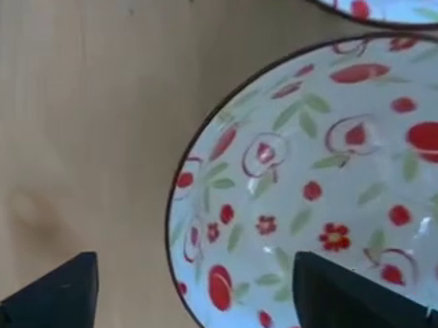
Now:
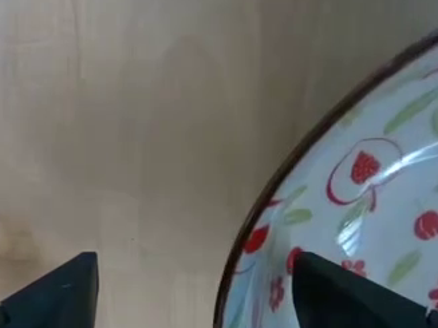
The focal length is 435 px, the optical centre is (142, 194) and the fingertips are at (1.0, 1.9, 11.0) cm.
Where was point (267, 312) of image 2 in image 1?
[205, 240]
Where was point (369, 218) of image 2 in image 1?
[274, 187]
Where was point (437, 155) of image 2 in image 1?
[309, 145]
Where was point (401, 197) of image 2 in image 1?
[291, 172]
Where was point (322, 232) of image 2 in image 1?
[243, 195]
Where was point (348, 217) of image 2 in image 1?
[260, 186]
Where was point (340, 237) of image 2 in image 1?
[257, 199]
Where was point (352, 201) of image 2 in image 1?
[261, 175]
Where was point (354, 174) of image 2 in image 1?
[259, 157]
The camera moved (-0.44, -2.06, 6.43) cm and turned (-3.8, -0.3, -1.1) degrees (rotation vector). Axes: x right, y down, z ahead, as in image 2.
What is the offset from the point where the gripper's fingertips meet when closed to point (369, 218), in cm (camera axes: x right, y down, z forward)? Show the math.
In image 1: (274, 187)
Lens distortion: small
Without the rotation = (274, 187) rotated by (3.8, 0.3, 1.1) degrees = (277, 161)
Parallax in x = 277 - 369 = -92 px
Pixels from centre = 277 - 142 = 135 px
Depth = (focal length * move right - pixels from centre * move ahead) / parallax = (435 * (-0.44) - 135 * 6.43) / (-92) = (-191.4 - 868.05) / (-92) = -1059.45 / (-92) = 11.5 cm
Right of the camera = (x - centre x) * depth / focal length = (369 - 142) * 11.5 / 435 = 6.0 cm
Down from the camera = (y - centre y) * depth / focal length = (218 - 194) * 11.5 / 435 = 0.6 cm
Offset = (right, down, depth) - fingertips = (6.0, 0.6, 11.5) - (1.0, 1.9, 11.0) = (5.0, -1.3, 0.5) cm
Would closing now pinch that exact spot? no
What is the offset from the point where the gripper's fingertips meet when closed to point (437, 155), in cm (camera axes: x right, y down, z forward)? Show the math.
In image 1: (309, 145)
Lens distortion: small
Without the rotation = (309, 145) rotated by (3.8, 0.3, 1.1) degrees = (314, 119)
Parallax in x = 314 - 437 = -123 px
Pixels from centre = 314 - 142 = 172 px
Depth = (focal length * move right - pixels from centre * move ahead) / parallax = (435 * (-0.44) - 172 * 6.43) / (-123) = (-191.4 - 1105.96) / (-123) = -1297.36 / (-123) = 10.5 cm
Right of the camera = (x - centre x) * depth / focal length = (437 - 142) * 10.5 / 435 = 7.1 cm
Down from the camera = (y - centre y) * depth / focal length = (155 - 194) * 10.5 / 435 = -0.9 cm
Offset = (right, down, depth) - fingertips = (7.1, -0.9, 10.5) - (1.0, 1.9, 11.0) = (6.1, -2.8, -0.5) cm
Would closing now pinch that exact spot? no
